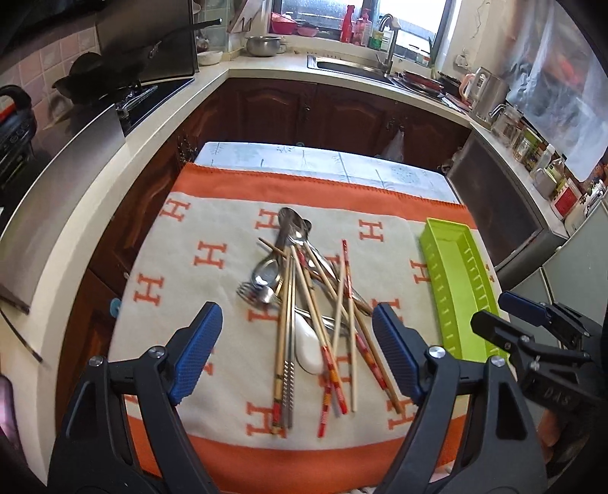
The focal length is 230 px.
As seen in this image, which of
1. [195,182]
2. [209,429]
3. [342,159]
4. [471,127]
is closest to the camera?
[209,429]

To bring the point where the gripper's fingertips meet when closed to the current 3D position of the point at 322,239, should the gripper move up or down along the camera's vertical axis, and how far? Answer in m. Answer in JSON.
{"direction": "up", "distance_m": 0.032}

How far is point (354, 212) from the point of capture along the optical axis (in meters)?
0.409

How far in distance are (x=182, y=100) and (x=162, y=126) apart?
0.143 m

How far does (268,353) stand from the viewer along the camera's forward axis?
0.833 feet

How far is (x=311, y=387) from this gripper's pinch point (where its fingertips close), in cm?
17.4

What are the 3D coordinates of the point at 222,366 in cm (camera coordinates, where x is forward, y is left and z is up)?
(23.5, 8.9, -15.1)

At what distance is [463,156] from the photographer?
83.5 cm

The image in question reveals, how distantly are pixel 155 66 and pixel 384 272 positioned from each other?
0.936m

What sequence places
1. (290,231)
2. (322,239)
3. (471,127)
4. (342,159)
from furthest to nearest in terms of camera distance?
(471,127)
(342,159)
(322,239)
(290,231)

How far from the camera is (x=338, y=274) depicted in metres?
0.327

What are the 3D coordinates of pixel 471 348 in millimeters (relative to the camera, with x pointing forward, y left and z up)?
(269, -280, -178)

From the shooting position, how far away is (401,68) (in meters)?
1.012

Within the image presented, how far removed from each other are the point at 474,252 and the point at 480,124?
901mm

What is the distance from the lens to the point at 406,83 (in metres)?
0.857

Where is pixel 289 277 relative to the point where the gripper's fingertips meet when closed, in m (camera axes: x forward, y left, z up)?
(0.169, 0.011, -0.015)

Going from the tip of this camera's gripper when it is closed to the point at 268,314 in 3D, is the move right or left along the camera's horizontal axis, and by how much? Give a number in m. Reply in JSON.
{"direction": "left", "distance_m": 0.037}

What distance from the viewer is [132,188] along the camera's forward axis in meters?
0.335

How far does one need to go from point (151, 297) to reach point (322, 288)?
24.0 cm

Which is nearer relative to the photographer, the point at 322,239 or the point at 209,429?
the point at 209,429

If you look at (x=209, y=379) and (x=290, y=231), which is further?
(x=290, y=231)

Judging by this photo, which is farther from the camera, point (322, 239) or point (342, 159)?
point (342, 159)

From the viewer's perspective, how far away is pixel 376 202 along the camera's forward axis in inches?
17.06

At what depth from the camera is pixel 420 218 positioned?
42.9 centimetres

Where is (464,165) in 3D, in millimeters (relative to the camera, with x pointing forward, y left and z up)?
(829, -757, 330)

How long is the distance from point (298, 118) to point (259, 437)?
963 mm

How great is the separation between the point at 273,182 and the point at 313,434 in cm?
40.9
